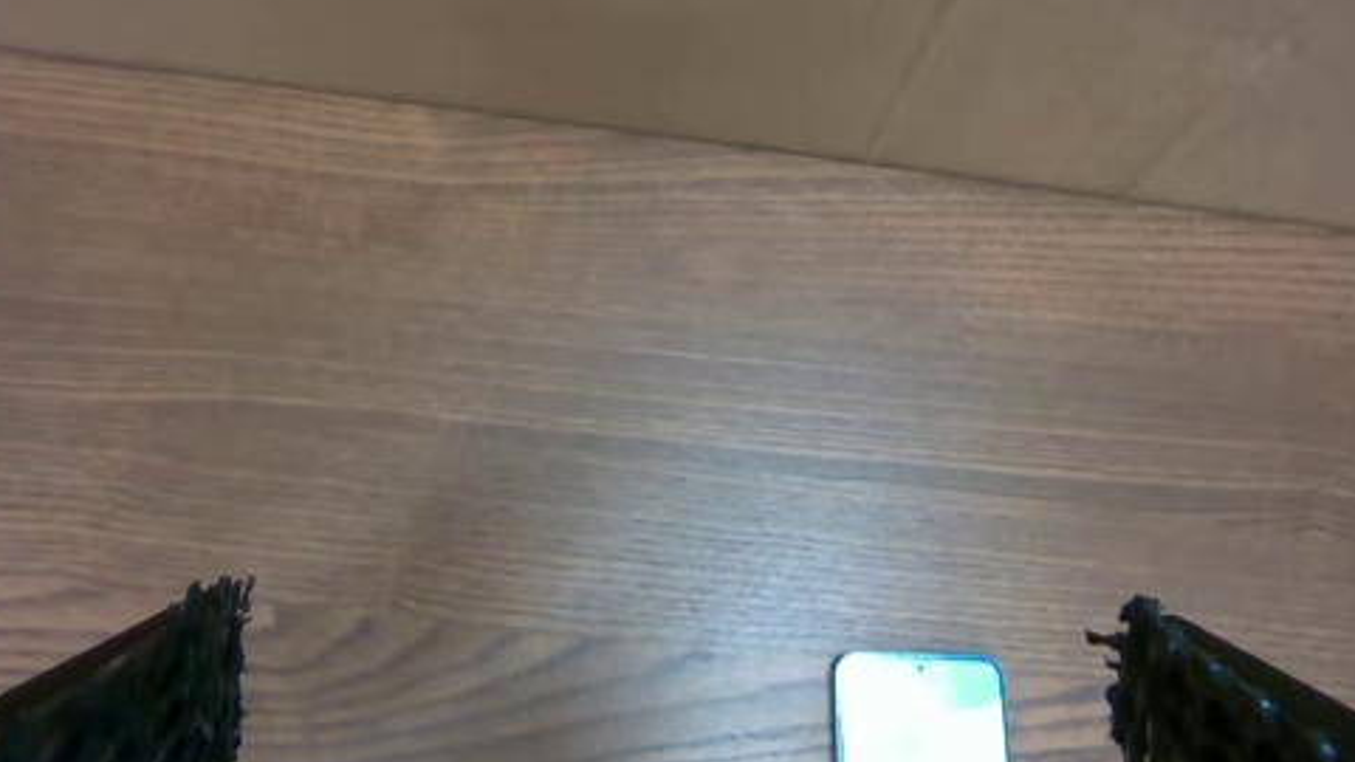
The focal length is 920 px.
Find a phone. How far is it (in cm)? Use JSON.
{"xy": [921, 698], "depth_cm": 39.6}
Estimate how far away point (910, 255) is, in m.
0.48
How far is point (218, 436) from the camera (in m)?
0.41
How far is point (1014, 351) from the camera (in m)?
0.47
